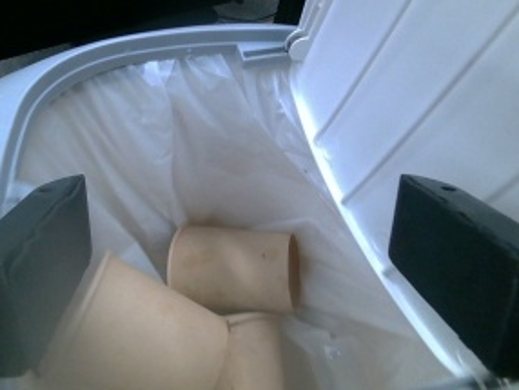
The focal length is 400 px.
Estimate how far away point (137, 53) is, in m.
0.184
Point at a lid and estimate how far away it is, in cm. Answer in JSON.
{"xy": [440, 42], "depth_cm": 12.1}
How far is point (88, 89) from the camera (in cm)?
18.5
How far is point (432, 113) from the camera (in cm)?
12.6
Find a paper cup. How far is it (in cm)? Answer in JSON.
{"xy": [231, 267], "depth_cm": 26.6}
